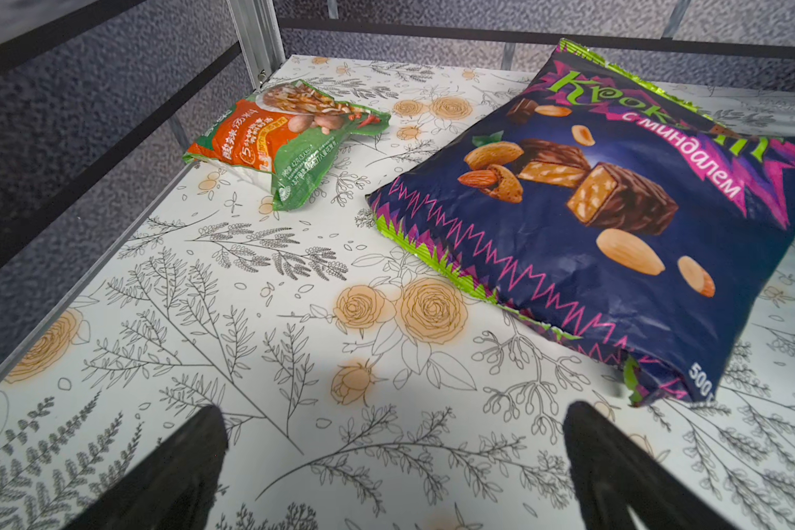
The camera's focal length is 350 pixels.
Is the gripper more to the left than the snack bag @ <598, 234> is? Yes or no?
Yes
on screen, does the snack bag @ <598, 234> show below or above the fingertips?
Above
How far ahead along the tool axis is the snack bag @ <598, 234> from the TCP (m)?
0.077 meters
